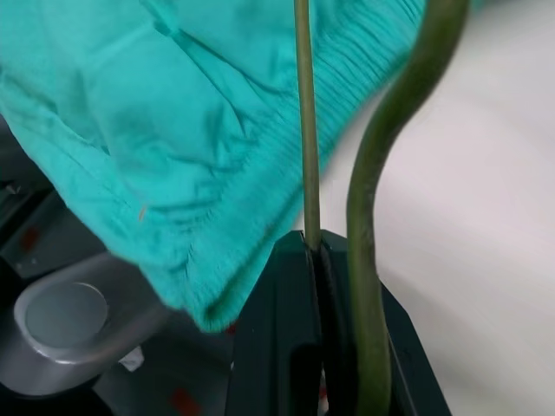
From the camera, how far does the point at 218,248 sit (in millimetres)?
128

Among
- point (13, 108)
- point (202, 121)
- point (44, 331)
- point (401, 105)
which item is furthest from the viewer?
point (44, 331)

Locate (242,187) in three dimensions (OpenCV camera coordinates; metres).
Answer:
(-0.011, -0.007, 0.126)

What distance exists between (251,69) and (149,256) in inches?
3.35

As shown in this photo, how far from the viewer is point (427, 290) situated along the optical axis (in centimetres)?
14.9

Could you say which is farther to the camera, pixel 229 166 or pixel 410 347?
pixel 229 166

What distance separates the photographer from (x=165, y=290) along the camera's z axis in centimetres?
14.3

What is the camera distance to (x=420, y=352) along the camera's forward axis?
0.062 m

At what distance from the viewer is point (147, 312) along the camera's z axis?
12.01 inches

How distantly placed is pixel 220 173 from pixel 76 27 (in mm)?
82

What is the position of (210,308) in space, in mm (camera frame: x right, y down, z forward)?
(-23, 38, 128)

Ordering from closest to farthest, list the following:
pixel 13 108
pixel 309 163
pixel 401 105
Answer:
pixel 401 105 < pixel 309 163 < pixel 13 108

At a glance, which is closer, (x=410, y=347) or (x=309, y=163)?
(x=410, y=347)

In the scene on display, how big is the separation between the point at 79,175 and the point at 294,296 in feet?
0.463

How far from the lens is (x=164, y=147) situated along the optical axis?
12.9 cm

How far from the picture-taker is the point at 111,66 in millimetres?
129

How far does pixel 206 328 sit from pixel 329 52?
0.110 m

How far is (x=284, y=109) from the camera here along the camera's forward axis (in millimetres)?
124

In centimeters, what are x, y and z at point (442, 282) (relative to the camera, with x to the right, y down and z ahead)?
(7.4, 3.3, 14.9)

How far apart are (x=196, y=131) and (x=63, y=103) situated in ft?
0.248

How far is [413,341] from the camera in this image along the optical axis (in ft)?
0.207

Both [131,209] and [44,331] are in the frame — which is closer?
[131,209]

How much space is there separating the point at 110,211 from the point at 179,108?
2.51 inches
